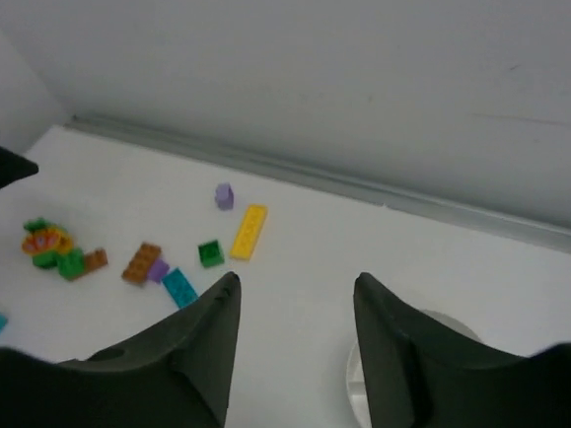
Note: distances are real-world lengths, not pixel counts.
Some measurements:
The Euclidean distance from the point at (369, 261) to the point at (563, 303) measures twenty-five centimetres.
The distance between the lens and the point at (381, 275) is fifty-three centimetres.
Along the camera's viewing axis, the point at (158, 80) is seventy centimetres out.
In camera coordinates, the point at (245, 354) has a depth of fifty centimetres.
In this image, the depth of the point at (411, 236) is roughly fifty-six centimetres.
Judging by eye, the point at (369, 261) is fifty-five centimetres from the camera.
Looking at the point at (563, 303) and the point at (109, 213), the camera sits closer to the point at (563, 303).
